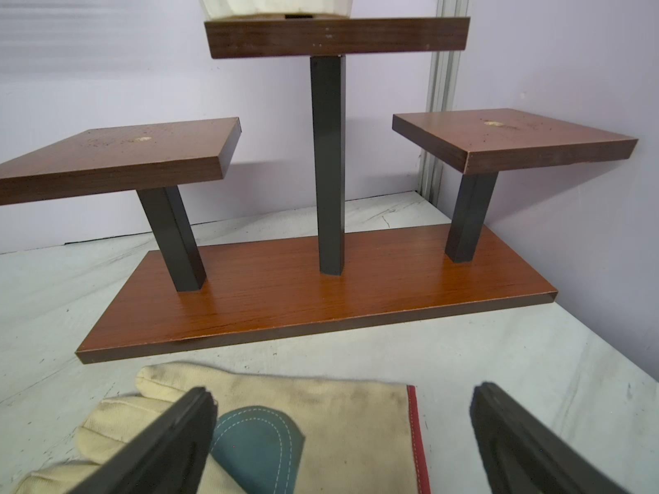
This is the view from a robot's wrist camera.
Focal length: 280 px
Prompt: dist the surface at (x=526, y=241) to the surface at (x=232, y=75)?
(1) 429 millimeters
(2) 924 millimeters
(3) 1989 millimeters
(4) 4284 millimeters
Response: (1) 429 millimeters

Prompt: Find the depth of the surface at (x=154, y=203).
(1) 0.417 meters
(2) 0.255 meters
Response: (2) 0.255 meters

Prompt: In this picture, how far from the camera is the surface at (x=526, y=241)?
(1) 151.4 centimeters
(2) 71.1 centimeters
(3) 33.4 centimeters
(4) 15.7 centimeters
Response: (3) 33.4 centimeters

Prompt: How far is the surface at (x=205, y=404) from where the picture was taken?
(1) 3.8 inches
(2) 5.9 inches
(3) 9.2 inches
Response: (1) 3.8 inches

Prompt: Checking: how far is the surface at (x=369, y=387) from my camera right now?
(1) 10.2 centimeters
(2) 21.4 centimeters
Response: (2) 21.4 centimeters

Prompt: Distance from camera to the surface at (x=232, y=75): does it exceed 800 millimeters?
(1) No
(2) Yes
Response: (1) No

